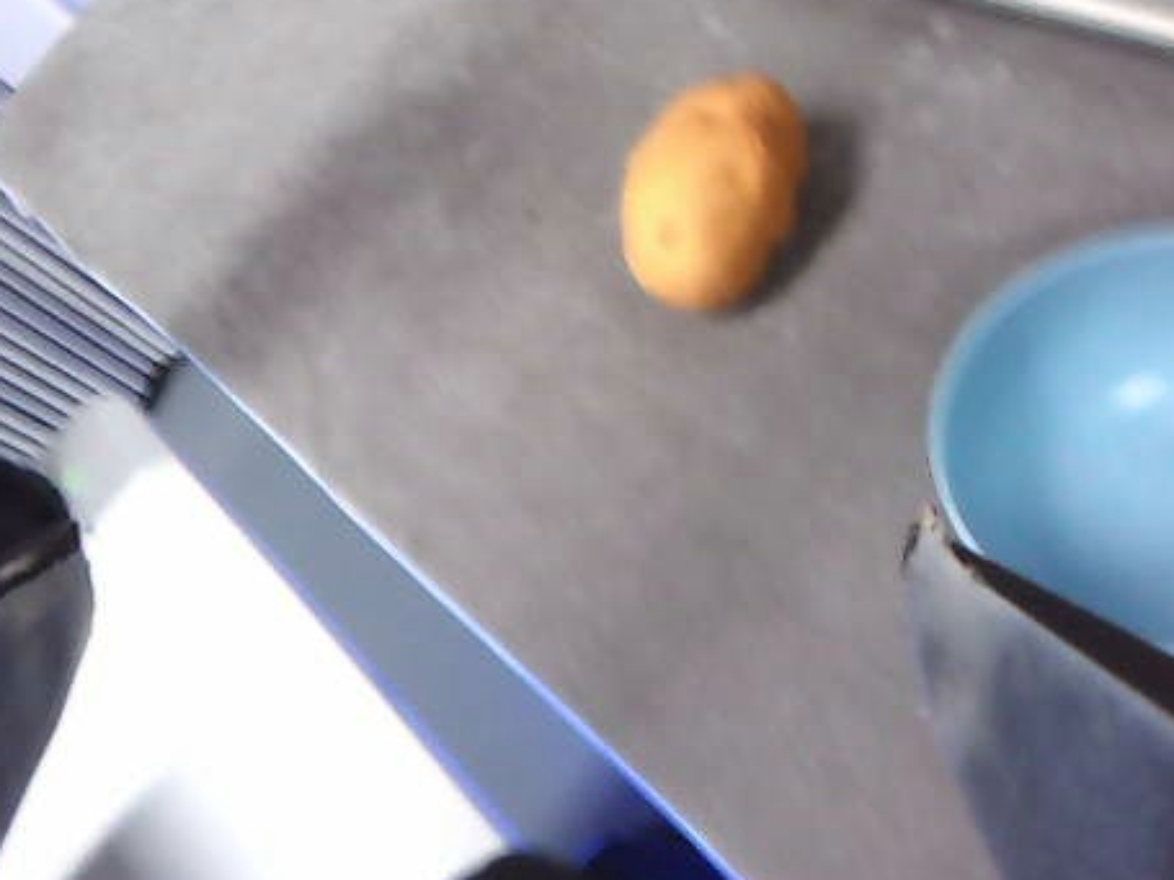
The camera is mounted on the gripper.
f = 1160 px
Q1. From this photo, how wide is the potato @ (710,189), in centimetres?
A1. 6.8 cm

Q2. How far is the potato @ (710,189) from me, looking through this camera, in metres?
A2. 0.425 m

